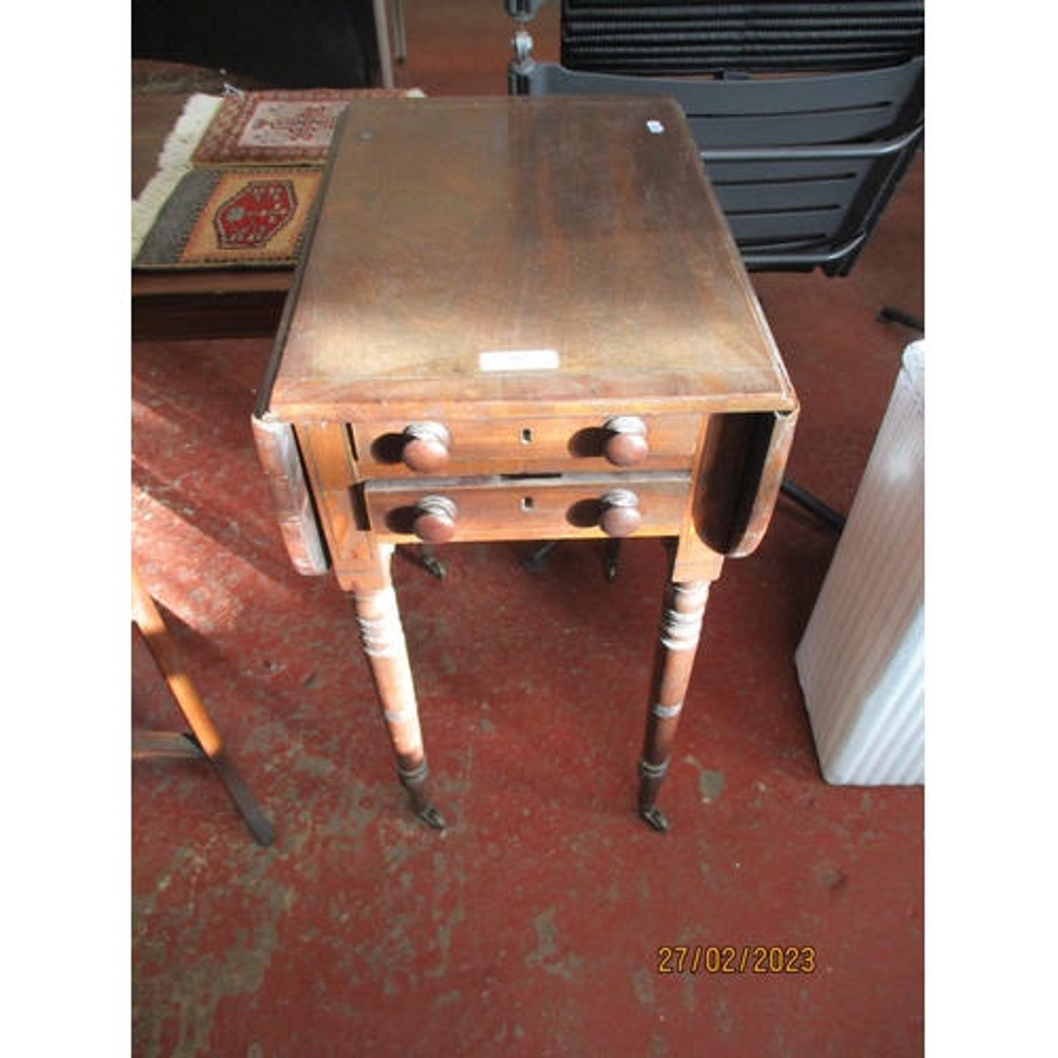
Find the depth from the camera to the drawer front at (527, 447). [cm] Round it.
104 centimetres
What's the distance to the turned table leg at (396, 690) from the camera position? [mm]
1298 millimetres
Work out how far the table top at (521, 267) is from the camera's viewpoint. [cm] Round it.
113 centimetres
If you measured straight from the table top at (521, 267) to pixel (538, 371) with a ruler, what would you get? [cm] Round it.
18 centimetres
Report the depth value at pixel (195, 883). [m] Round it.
1.49 metres
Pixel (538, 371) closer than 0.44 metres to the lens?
No
